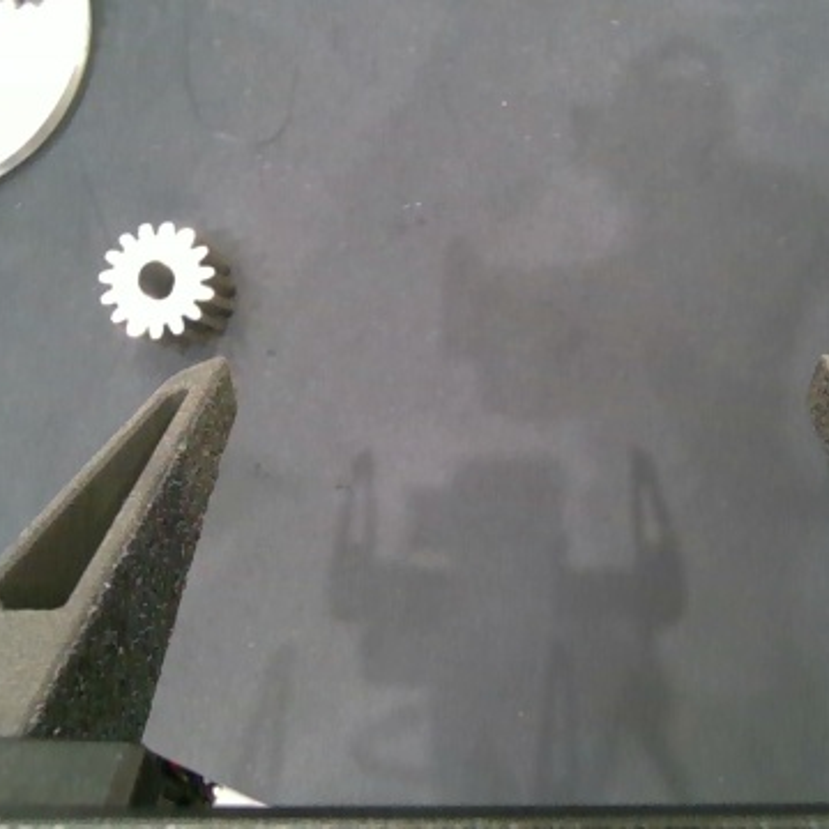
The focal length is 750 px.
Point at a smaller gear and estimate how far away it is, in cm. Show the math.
Position in the image: (169, 288)
Endpoints: (109, 287), (223, 271)
Span in the image = √((223 - 109)² + (287 - 271)²) = 115 px
True span ≈ 4.1 cm
Distance from the camera = focal length · true span / span in the image = 750 · 4.1 / 115 = 26.7 cm
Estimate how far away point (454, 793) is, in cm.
27.9
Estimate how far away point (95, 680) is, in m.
0.078
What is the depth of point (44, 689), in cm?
6.9
